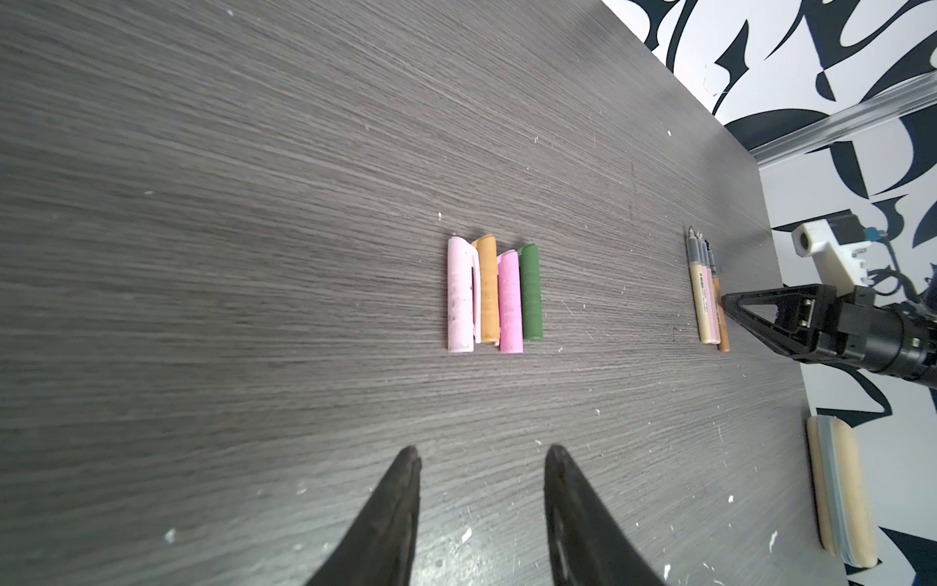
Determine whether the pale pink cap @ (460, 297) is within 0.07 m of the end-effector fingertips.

nope

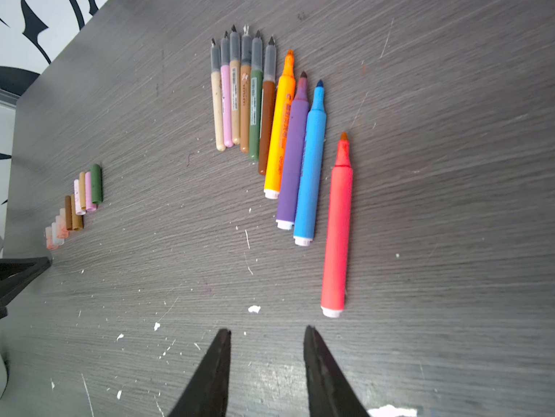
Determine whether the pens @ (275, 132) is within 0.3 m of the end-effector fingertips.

yep

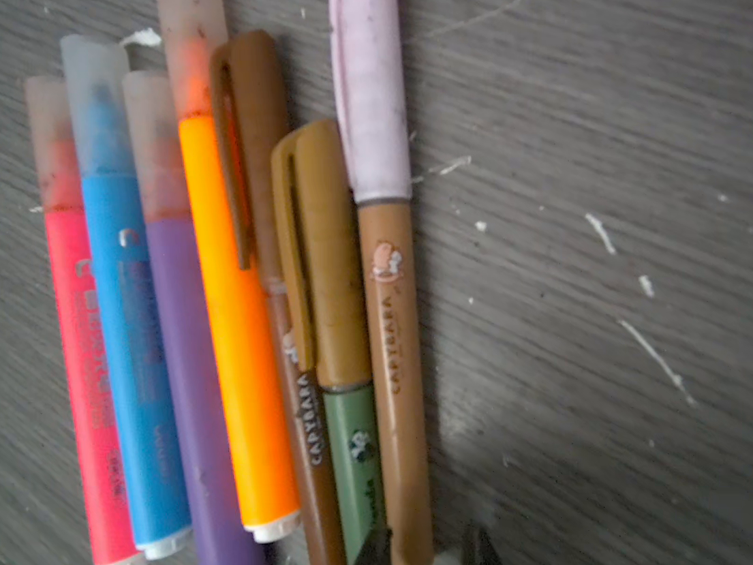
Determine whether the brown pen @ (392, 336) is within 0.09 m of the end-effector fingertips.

yep

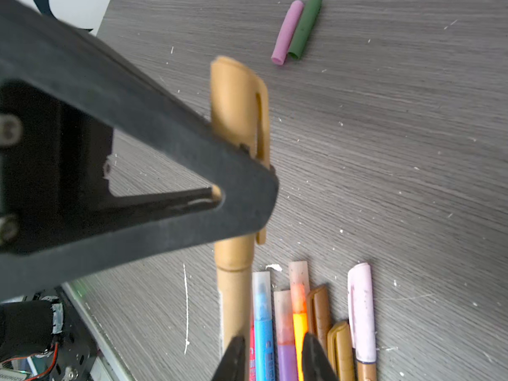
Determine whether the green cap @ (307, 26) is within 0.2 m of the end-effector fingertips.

nope

